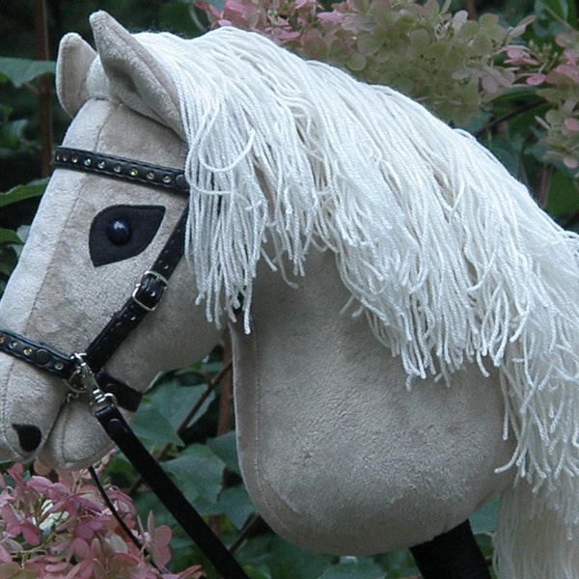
The physical length of the black felt eye patch at pixel (123, 232) comes to roughly 6 centimetres.
A grasp on the black felt eye patch at pixel (123, 232) requires a jaw opening of about 4 centimetres.
Measured from the camera, the black felt eye patch at pixel (123, 232) is 108 centimetres away.
